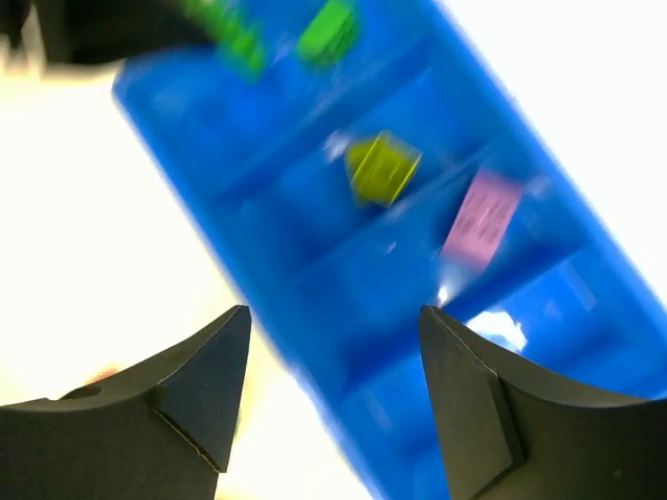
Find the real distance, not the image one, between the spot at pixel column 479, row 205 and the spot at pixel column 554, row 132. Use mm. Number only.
94
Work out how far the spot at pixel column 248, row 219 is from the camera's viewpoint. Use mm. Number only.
330
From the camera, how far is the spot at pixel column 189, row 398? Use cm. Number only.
8.7
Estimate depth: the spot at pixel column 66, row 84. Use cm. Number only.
36.2
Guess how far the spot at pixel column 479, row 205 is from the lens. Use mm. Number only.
267
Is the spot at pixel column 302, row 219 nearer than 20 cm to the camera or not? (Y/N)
N
